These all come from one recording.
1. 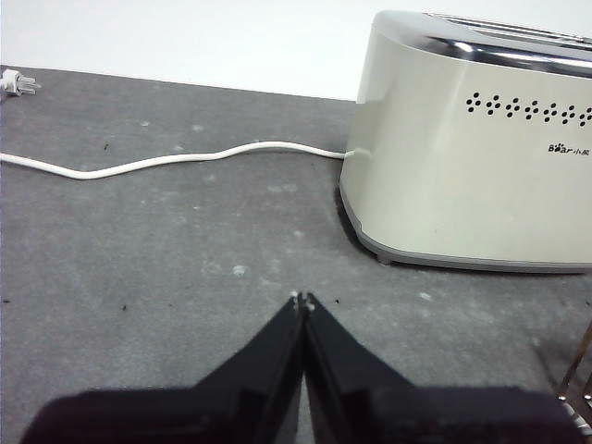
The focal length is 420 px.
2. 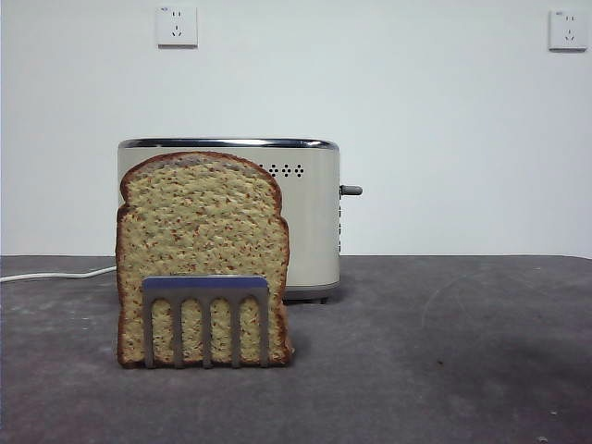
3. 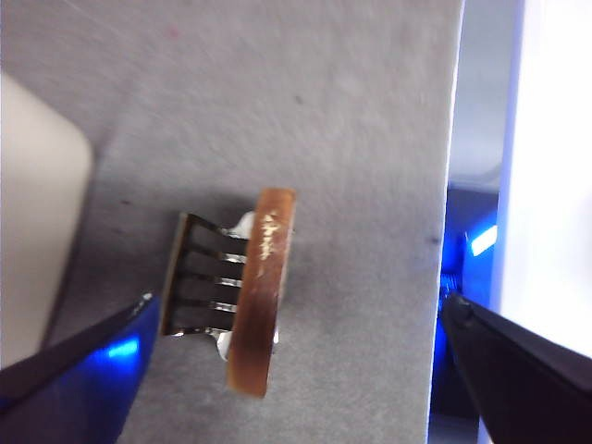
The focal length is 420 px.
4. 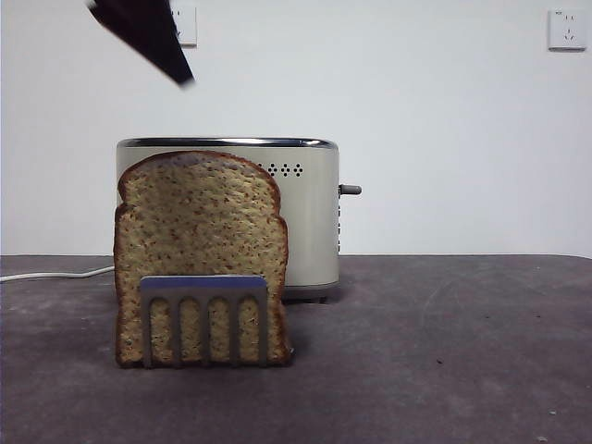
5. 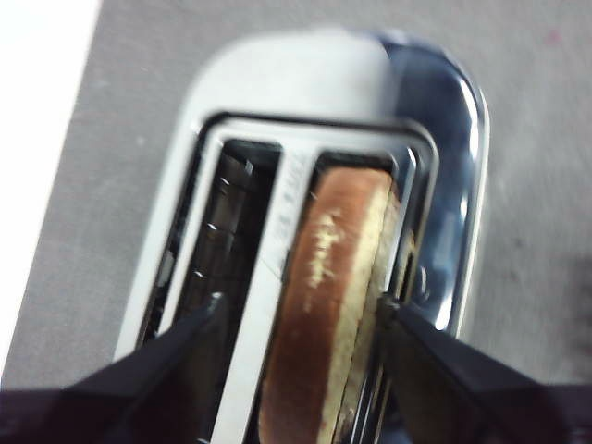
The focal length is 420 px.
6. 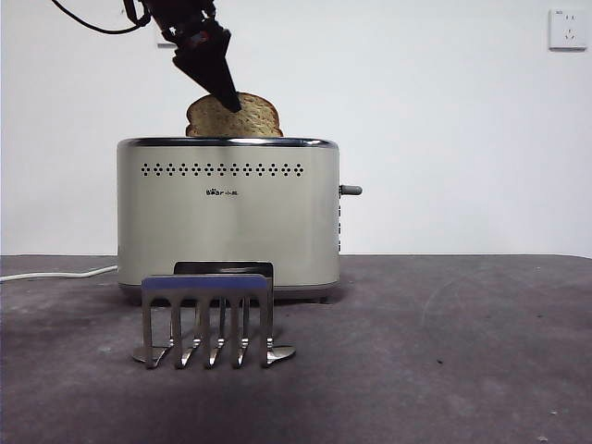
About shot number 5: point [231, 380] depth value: 0.192 m.
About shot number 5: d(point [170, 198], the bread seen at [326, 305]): 0.131 m.
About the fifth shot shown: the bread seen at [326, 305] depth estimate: 0.124 m.
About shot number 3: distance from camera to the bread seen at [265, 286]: 0.182 m.
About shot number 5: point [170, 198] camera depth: 0.224 m.
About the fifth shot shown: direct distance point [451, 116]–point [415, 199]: 0.037 m.
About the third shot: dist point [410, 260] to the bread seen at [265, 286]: 0.171 m.
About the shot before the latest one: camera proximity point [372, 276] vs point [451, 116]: Point [372, 276].
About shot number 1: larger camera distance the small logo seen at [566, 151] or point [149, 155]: Point [149, 155].
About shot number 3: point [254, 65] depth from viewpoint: 0.366 m.
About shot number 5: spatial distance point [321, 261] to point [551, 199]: 0.256 m.
